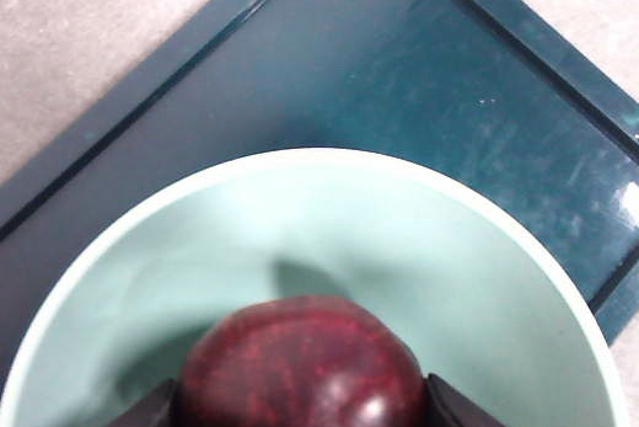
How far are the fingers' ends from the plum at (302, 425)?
0.021 m.
